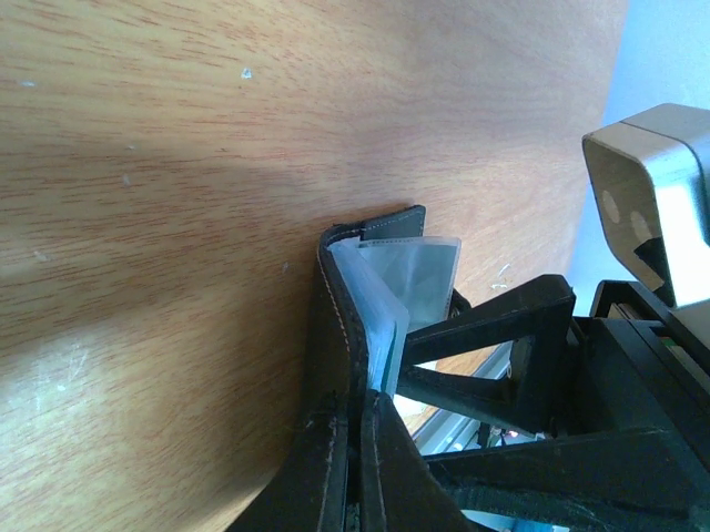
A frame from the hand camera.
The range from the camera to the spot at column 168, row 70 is 100 mm.
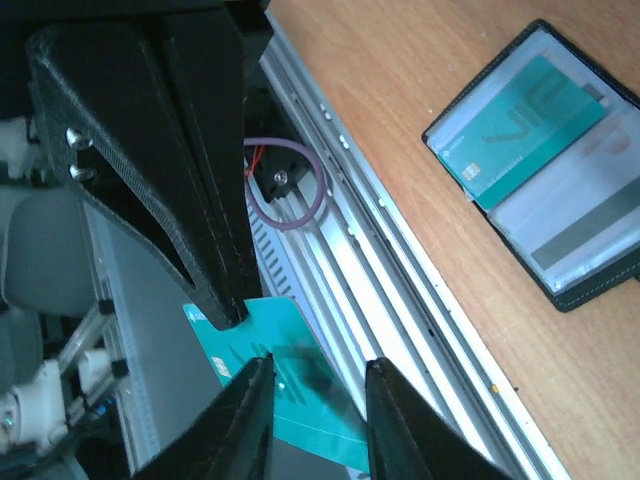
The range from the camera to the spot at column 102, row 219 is 742 mm.
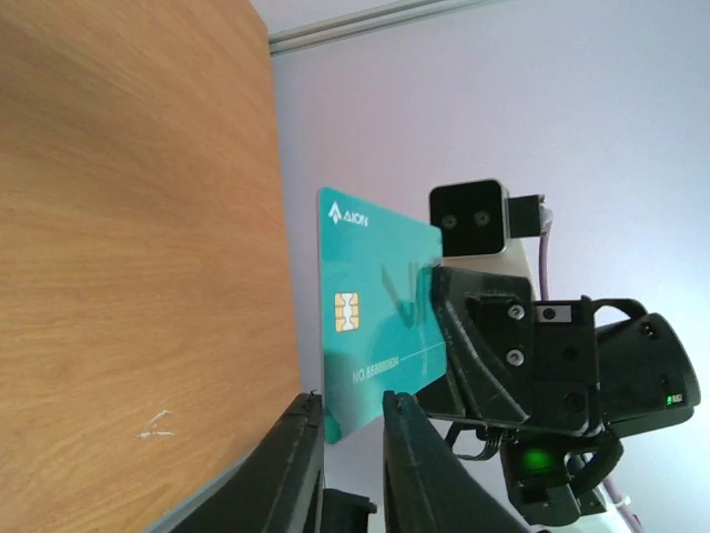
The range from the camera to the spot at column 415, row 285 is 139 mm.
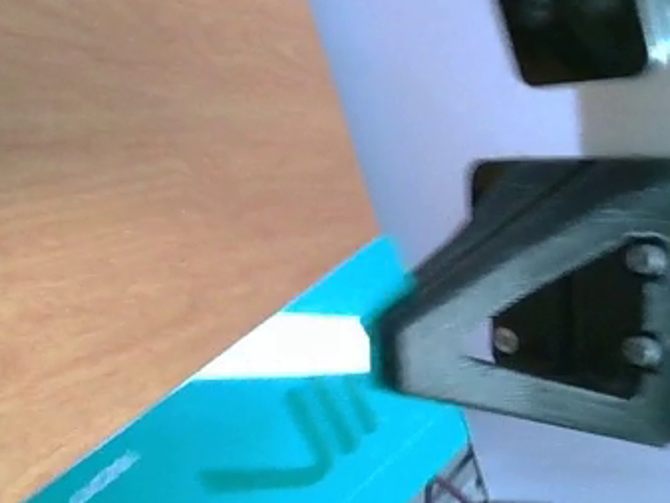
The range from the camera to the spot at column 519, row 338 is 195 mm.
